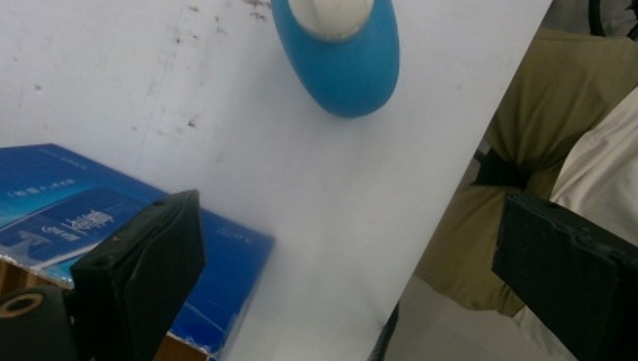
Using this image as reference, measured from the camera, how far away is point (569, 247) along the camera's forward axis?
0.231ft

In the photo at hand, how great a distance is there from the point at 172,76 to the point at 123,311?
0.996 ft

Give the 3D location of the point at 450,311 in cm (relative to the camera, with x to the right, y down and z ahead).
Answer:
(41.2, 41.3, 107.1)

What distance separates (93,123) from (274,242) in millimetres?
214

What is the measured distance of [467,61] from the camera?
30.6 cm

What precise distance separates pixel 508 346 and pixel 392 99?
1.115 meters

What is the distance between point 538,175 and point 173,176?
1.539ft

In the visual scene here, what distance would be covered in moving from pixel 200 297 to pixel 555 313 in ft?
0.640

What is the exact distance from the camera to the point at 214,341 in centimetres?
18.8

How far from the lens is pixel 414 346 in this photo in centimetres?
110.0

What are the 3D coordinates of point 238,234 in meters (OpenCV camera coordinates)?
(-0.076, 0.051, 0.320)

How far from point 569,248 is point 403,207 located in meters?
0.265

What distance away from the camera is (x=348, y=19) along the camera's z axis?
127mm

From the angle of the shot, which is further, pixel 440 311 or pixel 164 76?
pixel 440 311

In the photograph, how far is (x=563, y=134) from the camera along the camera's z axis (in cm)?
44.2

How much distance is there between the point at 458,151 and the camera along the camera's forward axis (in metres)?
0.320

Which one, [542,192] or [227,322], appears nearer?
[227,322]

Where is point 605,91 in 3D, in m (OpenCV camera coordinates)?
(0.344, -0.107, 0.411)

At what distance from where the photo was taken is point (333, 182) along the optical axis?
13.06 inches

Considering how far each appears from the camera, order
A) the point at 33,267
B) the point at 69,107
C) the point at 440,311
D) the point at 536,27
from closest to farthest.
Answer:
the point at 33,267, the point at 536,27, the point at 69,107, the point at 440,311

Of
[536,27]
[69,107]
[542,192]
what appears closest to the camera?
[536,27]

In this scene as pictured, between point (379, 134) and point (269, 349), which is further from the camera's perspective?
point (269, 349)

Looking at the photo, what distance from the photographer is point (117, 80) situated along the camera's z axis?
0.323 meters
